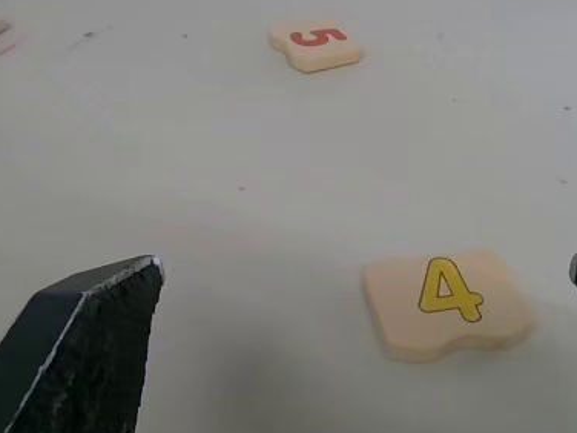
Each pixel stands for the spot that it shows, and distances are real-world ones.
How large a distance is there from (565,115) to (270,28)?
0.397 feet

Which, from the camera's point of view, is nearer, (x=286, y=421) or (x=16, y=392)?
(x=16, y=392)

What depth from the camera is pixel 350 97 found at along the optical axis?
0.212 m

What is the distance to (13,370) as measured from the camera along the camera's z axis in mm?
63

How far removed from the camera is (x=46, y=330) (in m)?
0.068

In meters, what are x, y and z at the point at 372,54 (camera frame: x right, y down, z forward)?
(0.033, -0.063, 0.236)

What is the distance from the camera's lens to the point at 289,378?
12.3 cm

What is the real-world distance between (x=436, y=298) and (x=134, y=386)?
7.7 cm

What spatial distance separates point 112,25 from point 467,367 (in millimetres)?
202

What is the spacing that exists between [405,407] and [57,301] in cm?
7.3

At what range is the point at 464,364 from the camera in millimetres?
126

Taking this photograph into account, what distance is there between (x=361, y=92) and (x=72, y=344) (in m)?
0.166

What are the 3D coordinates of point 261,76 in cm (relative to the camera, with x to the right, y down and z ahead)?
(-1.0, -5.1, 22.3)

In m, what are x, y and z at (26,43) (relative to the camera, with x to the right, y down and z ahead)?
(-0.103, -0.068, 0.241)

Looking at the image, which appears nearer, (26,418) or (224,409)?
(26,418)

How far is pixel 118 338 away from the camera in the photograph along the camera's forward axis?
0.082m

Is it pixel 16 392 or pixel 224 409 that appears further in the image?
pixel 224 409

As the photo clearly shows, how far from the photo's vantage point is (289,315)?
0.136m

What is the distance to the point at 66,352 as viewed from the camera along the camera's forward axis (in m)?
0.067

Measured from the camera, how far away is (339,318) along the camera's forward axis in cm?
13.6

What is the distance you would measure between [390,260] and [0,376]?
0.340ft
